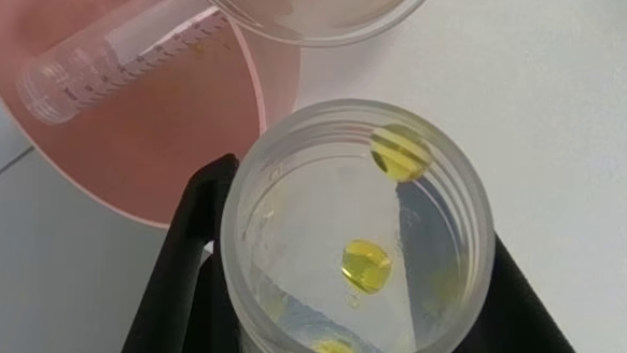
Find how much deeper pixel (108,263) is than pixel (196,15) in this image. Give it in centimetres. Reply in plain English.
The distance from the camera to pixel (108,263) exceeds that to pixel (196,15) by 38.1 cm.
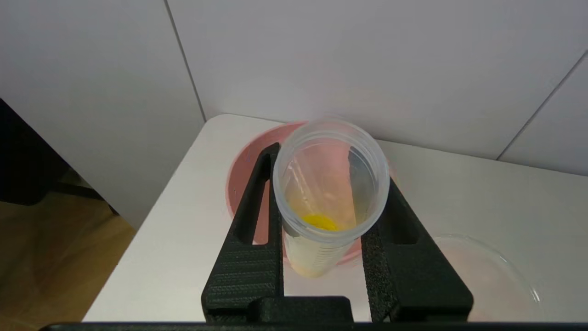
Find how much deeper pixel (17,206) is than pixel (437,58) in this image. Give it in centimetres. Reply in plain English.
The distance from the camera to pixel (17,206) exceeds that to pixel (437,58) by 97.0 cm.
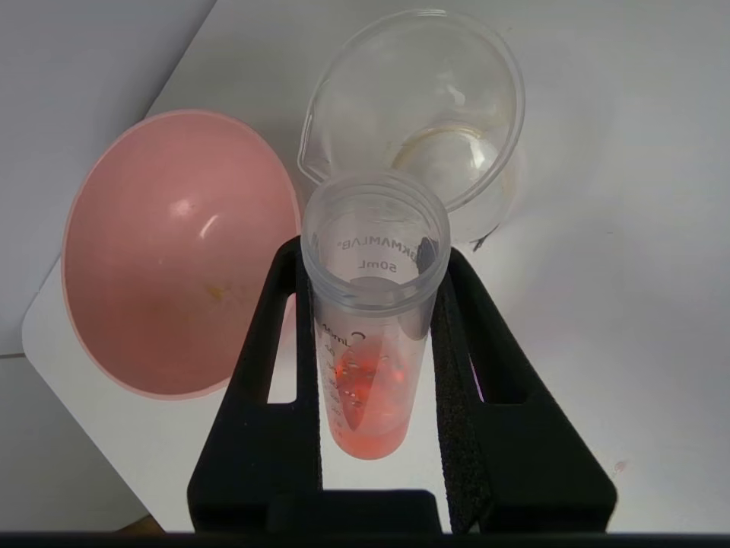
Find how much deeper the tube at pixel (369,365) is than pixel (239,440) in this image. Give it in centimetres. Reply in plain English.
The distance from the camera to the tube at pixel (369,365) exceeds that to pixel (239,440) by 4.7 cm.
